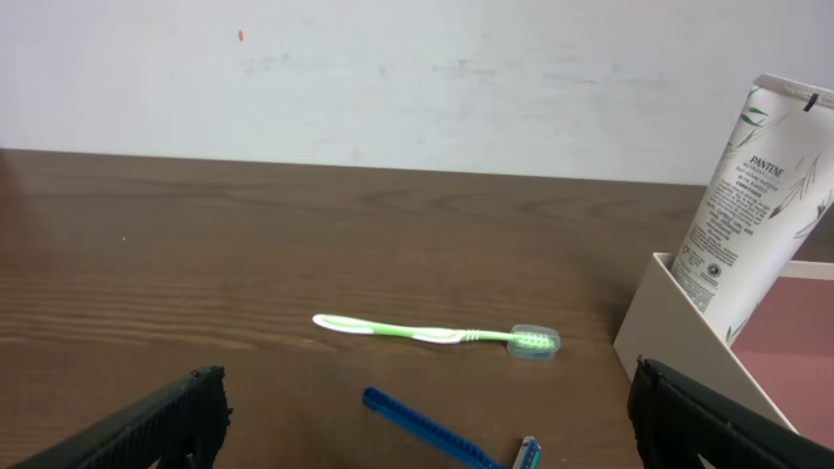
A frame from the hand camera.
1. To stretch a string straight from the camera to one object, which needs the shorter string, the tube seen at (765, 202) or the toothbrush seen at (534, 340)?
The tube
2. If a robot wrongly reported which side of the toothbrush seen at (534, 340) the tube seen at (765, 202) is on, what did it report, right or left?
Left
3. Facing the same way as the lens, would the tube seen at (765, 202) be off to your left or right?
Right
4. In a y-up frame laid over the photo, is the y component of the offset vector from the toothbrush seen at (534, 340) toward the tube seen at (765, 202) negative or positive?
Positive
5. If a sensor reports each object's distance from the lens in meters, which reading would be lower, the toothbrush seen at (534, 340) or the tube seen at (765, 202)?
The tube
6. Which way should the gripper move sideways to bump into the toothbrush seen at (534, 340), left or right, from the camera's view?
Right
